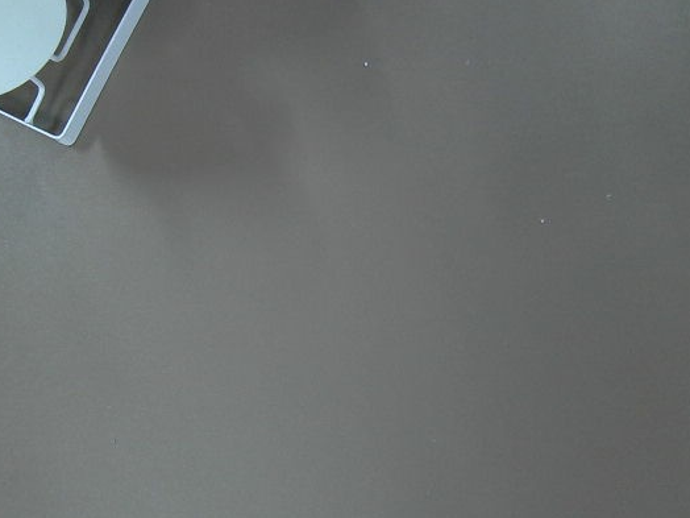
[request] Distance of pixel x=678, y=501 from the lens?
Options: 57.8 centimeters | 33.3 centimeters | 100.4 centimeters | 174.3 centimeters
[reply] 33.3 centimeters
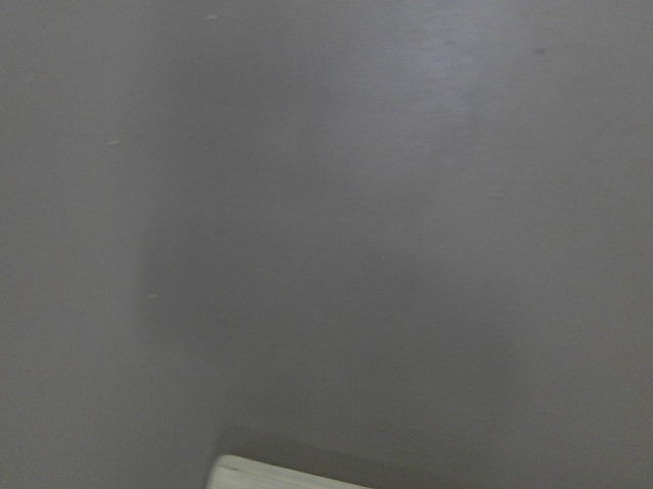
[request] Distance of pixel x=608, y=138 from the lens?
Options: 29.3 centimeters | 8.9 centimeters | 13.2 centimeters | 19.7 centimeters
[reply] 29.3 centimeters
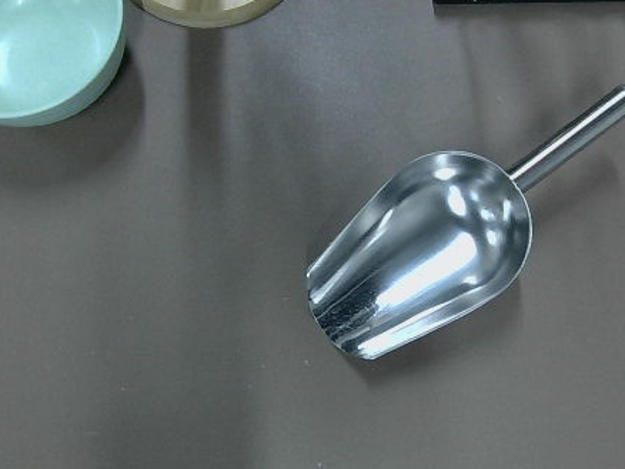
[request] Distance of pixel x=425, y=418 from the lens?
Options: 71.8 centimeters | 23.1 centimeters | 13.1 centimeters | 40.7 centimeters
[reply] 40.7 centimeters
